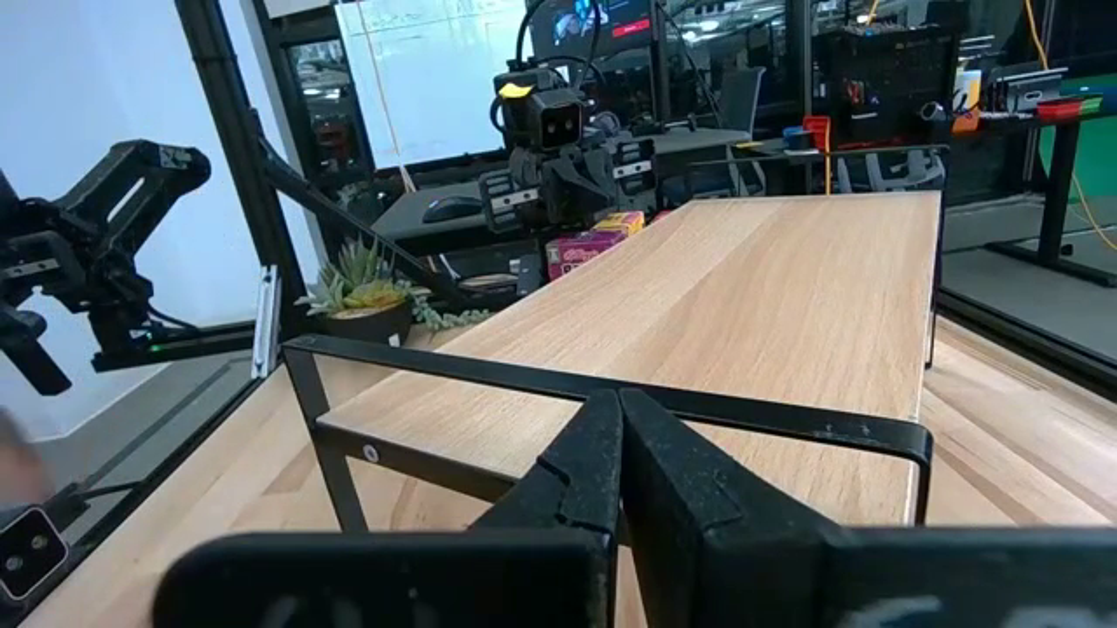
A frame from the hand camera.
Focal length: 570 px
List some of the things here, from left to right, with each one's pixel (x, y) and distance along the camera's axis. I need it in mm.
1. potted succulent plant: [356, 297]; 669 mm
2. whiteboard: [423, 72]; 3375 mm

